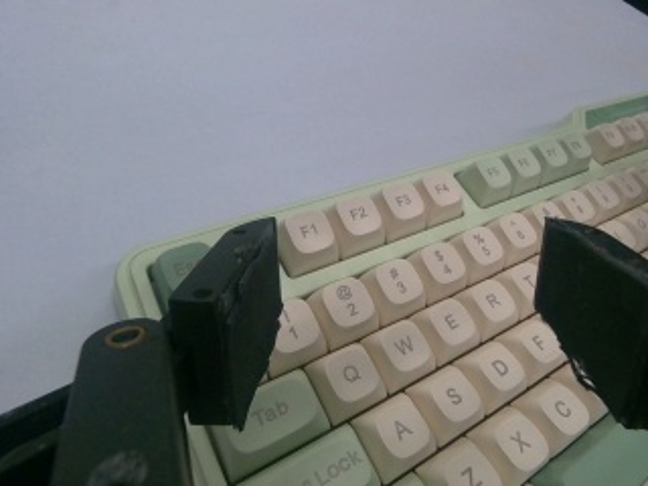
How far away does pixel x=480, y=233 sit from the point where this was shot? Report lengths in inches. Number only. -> 6.1
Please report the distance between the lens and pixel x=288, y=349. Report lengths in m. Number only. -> 0.120
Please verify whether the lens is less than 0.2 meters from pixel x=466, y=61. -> No.
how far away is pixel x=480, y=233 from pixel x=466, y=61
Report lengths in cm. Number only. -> 21.1
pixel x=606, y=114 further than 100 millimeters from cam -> Yes.
